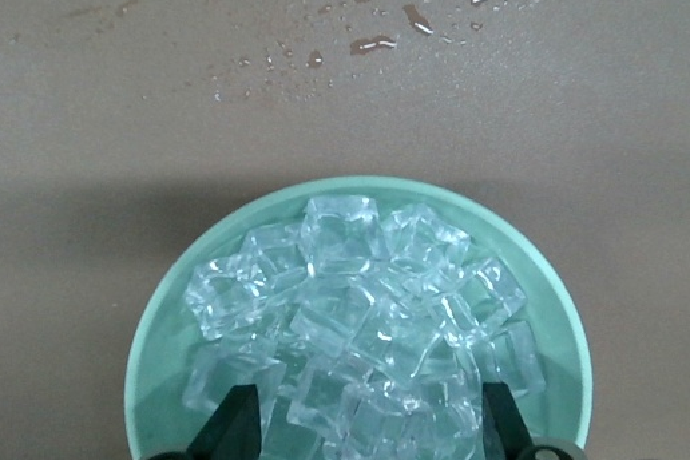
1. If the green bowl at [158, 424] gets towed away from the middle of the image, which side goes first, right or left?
left
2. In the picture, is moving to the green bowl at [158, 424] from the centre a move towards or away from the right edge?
away from
